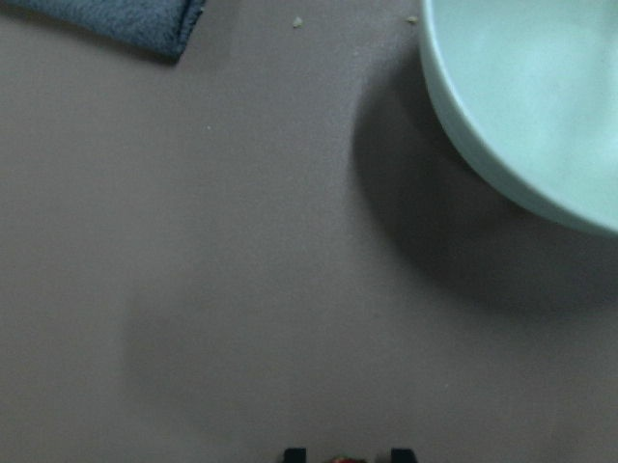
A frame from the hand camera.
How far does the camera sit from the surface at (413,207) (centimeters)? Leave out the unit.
16.9
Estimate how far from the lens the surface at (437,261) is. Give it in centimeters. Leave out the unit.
16.7
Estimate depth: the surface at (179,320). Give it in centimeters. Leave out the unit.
16.4
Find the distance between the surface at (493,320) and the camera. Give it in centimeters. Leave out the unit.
16.4
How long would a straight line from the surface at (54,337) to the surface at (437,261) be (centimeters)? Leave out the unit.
14.4
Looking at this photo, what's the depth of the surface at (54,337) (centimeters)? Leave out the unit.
16.3
